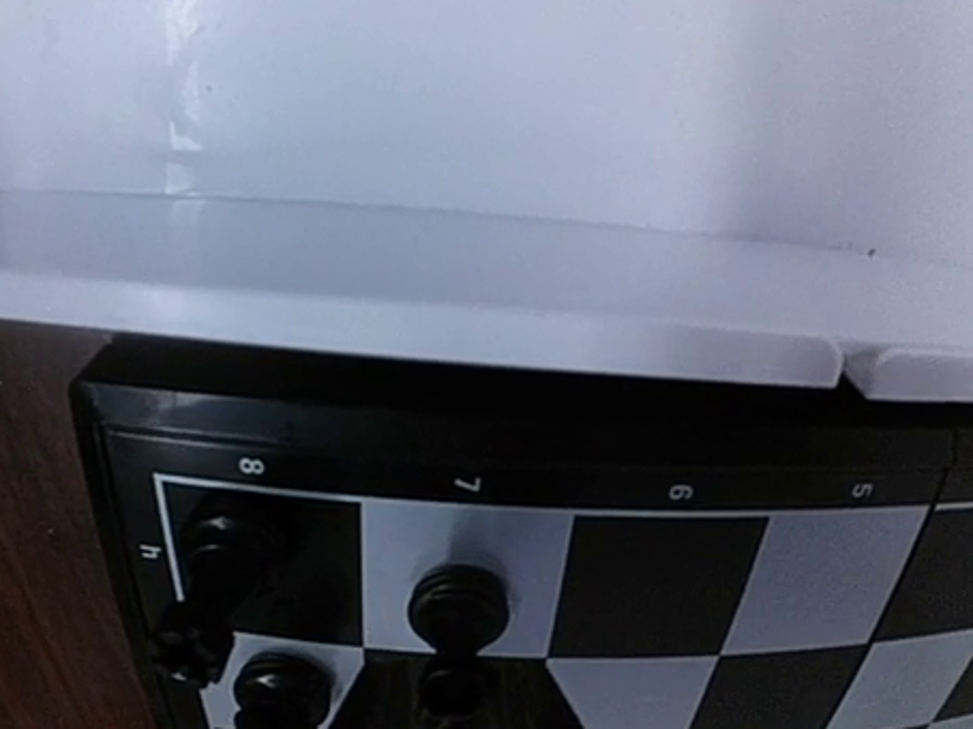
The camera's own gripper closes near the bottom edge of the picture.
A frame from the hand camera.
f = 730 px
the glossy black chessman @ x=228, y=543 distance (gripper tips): 3.9 centimeters.
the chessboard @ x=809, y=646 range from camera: 11.3 centimeters.
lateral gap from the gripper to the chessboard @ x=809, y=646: Right: 6.6 centimeters.
